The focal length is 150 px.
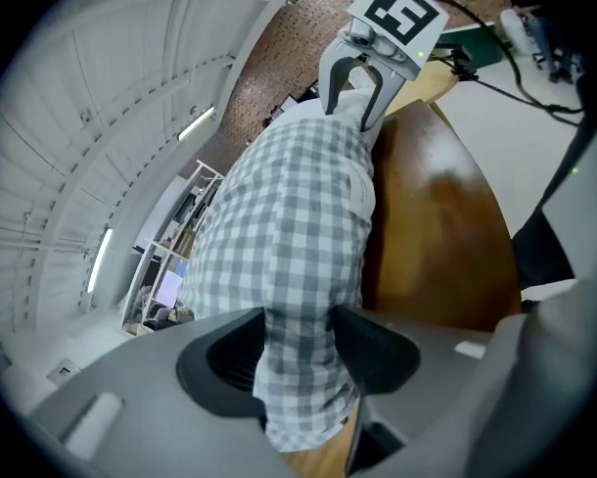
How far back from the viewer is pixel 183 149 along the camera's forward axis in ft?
8.191

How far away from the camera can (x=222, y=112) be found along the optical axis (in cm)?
266.7

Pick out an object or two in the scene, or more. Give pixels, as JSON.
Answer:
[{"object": "checked pillowcase", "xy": [287, 238]}]

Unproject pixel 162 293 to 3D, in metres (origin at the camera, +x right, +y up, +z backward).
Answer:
(-2.024, -0.835, -1.699)

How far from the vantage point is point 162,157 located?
82.65 inches

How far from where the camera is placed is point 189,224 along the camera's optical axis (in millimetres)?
2397

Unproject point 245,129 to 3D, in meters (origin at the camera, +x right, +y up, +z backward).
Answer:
(-1.292, 2.685, -3.050)

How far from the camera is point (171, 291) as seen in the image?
1.771 m

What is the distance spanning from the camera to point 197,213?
8.725ft

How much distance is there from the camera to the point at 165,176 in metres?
2.357

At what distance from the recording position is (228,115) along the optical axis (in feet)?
9.094
